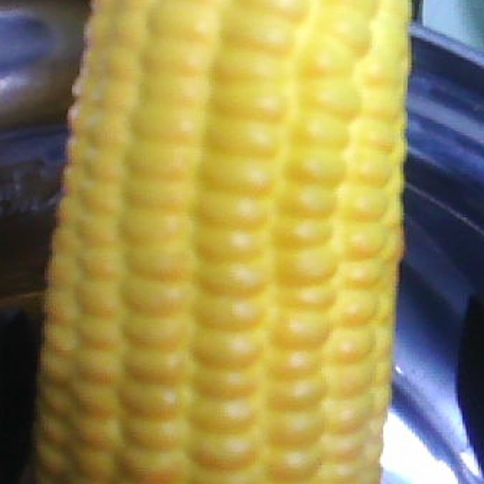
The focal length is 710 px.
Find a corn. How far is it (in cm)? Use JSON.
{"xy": [223, 275], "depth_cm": 8.2}
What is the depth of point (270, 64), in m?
0.082
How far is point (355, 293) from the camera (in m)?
0.087
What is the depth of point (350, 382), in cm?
8.8
